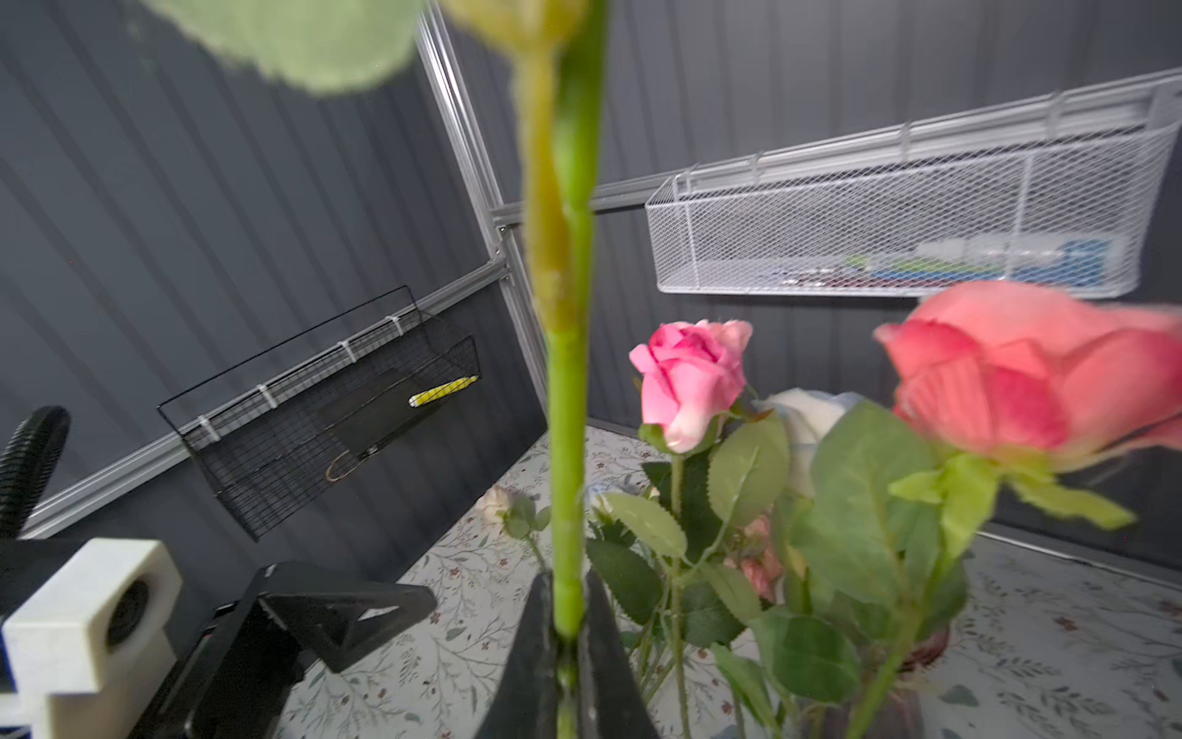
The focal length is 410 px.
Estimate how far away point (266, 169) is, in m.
0.589
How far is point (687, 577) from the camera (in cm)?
21.7
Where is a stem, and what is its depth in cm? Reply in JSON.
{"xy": [675, 481], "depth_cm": 21.7}
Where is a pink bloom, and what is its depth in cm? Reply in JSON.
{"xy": [687, 363], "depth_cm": 18.7}
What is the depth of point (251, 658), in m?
0.188
